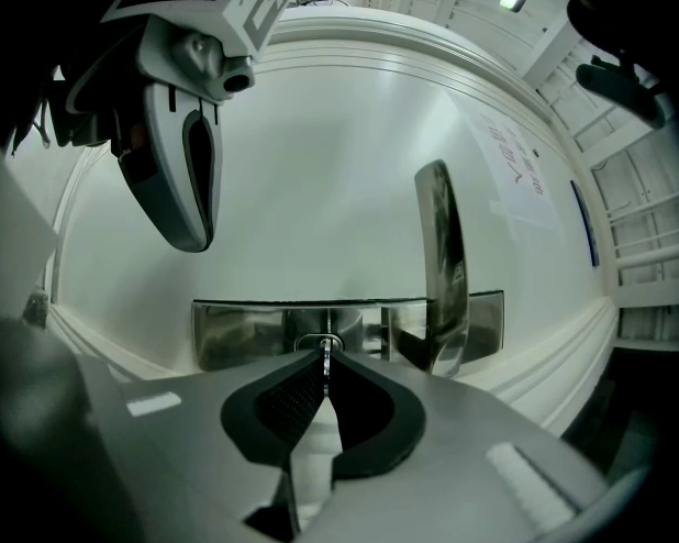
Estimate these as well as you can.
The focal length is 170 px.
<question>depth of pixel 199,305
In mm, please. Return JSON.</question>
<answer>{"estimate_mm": 131}</answer>
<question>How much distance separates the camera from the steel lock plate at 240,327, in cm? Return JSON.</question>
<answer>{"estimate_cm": 13}</answer>
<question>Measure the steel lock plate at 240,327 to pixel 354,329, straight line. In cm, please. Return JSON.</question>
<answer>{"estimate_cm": 10}</answer>
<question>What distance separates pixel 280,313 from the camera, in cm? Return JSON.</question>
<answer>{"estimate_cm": 13}</answer>
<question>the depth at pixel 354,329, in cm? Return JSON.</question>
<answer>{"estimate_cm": 13}</answer>
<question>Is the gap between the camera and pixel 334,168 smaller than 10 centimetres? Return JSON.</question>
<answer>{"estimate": false}</answer>
